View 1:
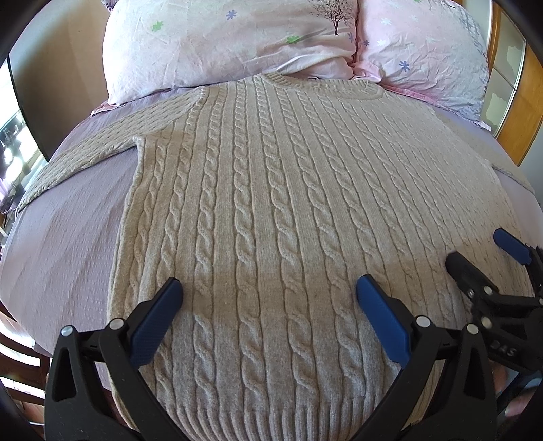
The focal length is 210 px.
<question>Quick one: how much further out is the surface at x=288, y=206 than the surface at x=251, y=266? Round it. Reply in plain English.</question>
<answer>Something like 2 centimeters.</answer>
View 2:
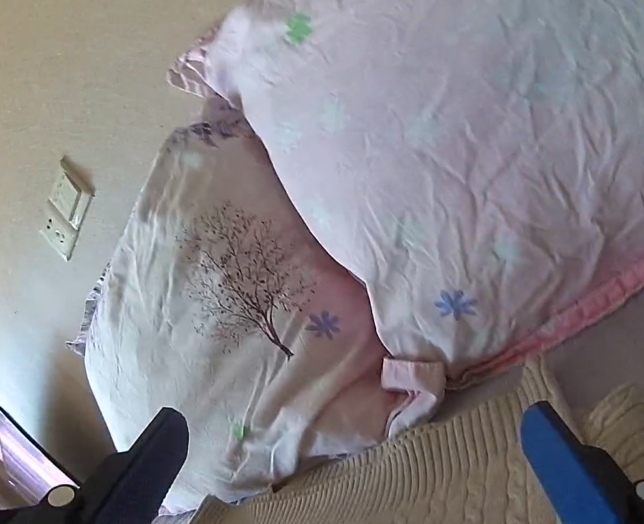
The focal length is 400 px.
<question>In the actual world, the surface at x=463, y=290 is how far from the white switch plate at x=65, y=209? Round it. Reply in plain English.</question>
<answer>Around 63 centimeters.</answer>
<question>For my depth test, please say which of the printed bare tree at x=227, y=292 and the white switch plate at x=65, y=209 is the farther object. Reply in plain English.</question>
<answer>I think the white switch plate.</answer>
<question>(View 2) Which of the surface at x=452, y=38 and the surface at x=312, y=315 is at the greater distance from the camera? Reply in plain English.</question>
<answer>The surface at x=312, y=315 is farther.</answer>
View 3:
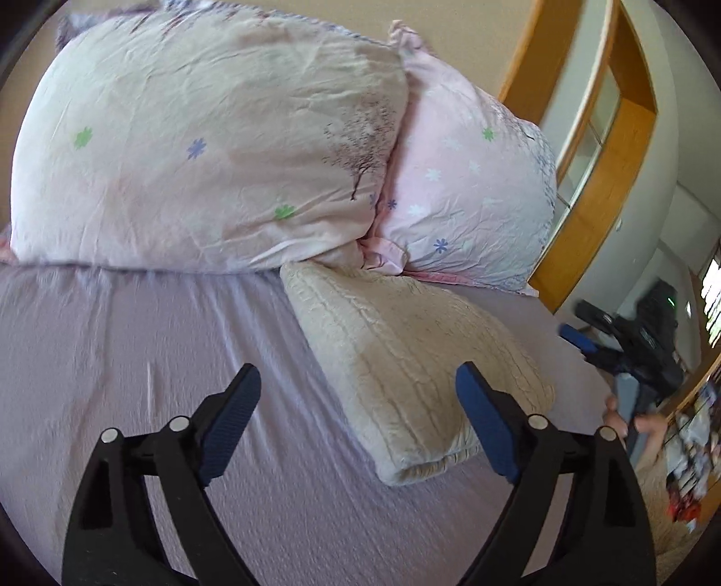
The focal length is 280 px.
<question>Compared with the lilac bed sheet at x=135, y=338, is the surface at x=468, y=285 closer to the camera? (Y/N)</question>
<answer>N</answer>
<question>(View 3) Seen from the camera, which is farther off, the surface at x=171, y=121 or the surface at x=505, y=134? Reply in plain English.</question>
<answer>The surface at x=505, y=134 sits farther back.</answer>
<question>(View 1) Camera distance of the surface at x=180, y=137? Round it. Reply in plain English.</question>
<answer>Around 18 centimeters.</answer>
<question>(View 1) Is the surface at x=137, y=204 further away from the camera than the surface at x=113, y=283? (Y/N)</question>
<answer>Y</answer>
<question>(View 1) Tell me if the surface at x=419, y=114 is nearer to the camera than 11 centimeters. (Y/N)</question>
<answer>N</answer>
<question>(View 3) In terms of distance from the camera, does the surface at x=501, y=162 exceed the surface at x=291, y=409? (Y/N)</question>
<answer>Y</answer>
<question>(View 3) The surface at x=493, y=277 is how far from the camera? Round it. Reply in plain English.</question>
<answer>It's about 52 centimeters away.</answer>
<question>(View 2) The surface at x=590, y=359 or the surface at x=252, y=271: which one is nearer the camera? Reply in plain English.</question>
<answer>Looks like the surface at x=590, y=359.</answer>
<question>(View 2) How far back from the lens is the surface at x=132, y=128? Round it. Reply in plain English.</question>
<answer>47 centimeters, roughly.</answer>
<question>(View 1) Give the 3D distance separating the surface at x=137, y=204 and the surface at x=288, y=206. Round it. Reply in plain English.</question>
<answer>Just about 11 centimeters.</answer>
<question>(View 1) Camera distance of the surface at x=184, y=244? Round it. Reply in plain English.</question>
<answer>The camera is 12 centimeters from the surface at x=184, y=244.</answer>
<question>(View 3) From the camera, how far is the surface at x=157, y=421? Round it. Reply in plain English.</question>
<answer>Estimated at 13 centimeters.</answer>
